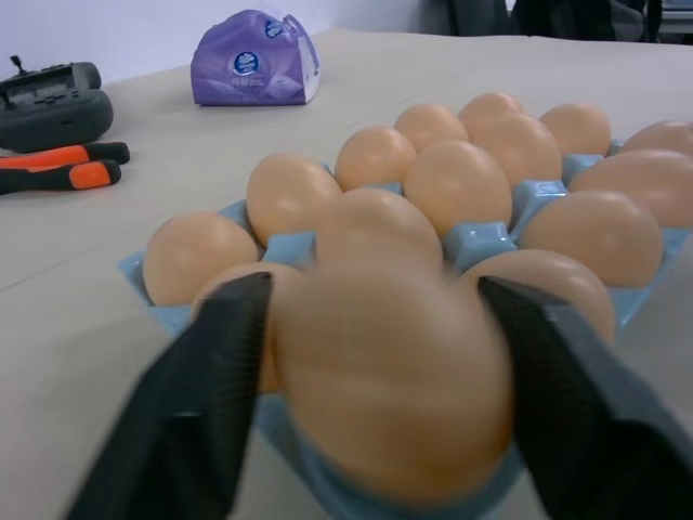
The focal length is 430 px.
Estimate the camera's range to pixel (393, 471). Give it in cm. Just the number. 7.3
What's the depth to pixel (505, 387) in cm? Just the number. 7.6
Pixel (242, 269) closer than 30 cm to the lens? Yes.
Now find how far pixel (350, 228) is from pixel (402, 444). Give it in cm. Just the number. 7.8
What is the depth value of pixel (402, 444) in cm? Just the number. 7.2
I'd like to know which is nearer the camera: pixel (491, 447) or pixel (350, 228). pixel (491, 447)
